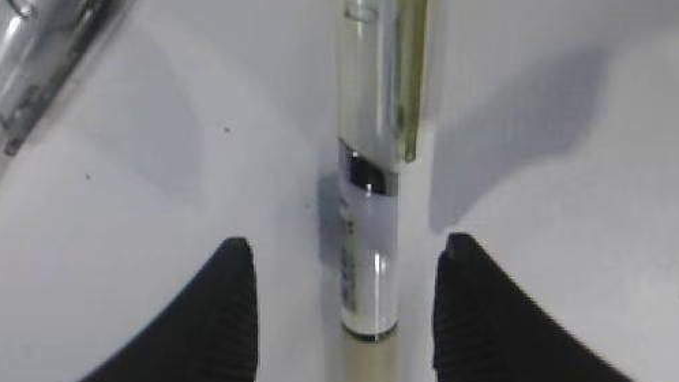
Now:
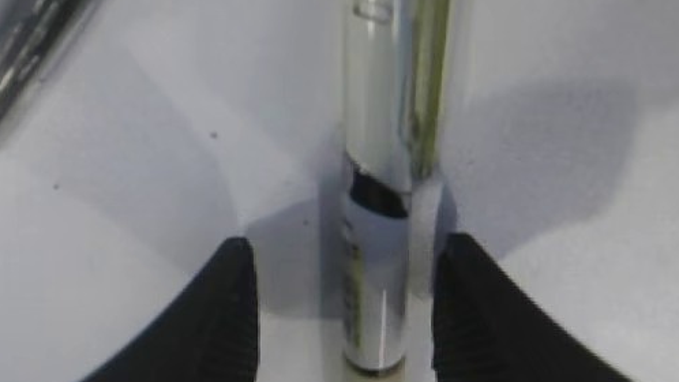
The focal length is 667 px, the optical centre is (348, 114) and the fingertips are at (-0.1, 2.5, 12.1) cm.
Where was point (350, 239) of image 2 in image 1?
[346, 217]
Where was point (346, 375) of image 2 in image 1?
[345, 342]
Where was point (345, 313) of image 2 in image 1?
[343, 283]
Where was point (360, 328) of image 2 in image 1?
[356, 296]
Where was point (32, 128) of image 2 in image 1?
[66, 125]
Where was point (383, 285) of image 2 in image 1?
[376, 255]
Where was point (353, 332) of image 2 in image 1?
[350, 300]
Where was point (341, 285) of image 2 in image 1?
[339, 258]
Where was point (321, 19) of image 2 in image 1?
[317, 24]
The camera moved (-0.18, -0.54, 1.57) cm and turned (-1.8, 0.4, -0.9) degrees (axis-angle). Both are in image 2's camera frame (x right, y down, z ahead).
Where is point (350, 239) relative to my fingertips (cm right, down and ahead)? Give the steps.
Match in image 1: (346, 217)
Lens distortion: small
With the camera's turn undone = (346, 217) rotated by (1.8, -0.4, 0.9) degrees = (340, 196)
Parallax in y = 196 − 239 = -43 px
Pixels from centre = 196 − 114 = 82 px
Depth = (focal length × move down − pixels from centre × move ahead) ÷ parallax = (667 × (-0.54) − 82 × 1.57) ÷ (-43) = (-360.18 − 128.74) ÷ (-43) = -488.92 ÷ (-43) = 11.4 cm
Right of the camera = (x − centre x) × depth ÷ focal length = (350 − 348) × 11.4 ÷ 667 = 0.0 cm
Down from the camera = (y − centre y) × depth ÷ focal length = (239 − 114) × 11.4 ÷ 667 = 2.1 cm
Offset = (right, down, depth) − fingertips = (0.0, 2.1, 11.4) − (-0.1, 2.5, 12.1) = (0.1, -0.4, -0.7) cm
Between the fingers? yes
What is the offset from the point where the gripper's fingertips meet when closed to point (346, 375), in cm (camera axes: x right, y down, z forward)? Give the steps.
Match in image 1: (345, 342)
Lens distortion: small
With the camera's turn undone = (345, 342) rotated by (1.8, -0.4, 0.9) degrees = (337, 319)
Parallax in y = 319 − 375 = -56 px
Pixels from centre = 319 − 114 = 205 px
Depth = (focal length × move down − pixels from centre × move ahead) ÷ parallax = (667 × (-0.54) − 205 × 1.57) ÷ (-56) = (-360.18 − 321.85) ÷ (-56) = -682.03 ÷ (-56) = 12.2 cm
Right of the camera = (x − centre x) × depth ÷ focal length = (346 − 348) × 12.2 ÷ 667 = 0.0 cm
Down from the camera = (y − centre y) × depth ÷ focal length = (375 − 114) × 12.2 ÷ 667 = 4.8 cm
Offset = (right, down, depth) − fingertips = (0.0, 4.8, 12.2) − (-0.1, 2.5, 12.1) = (0.1, 2.3, 0.1) cm
Between the fingers? no
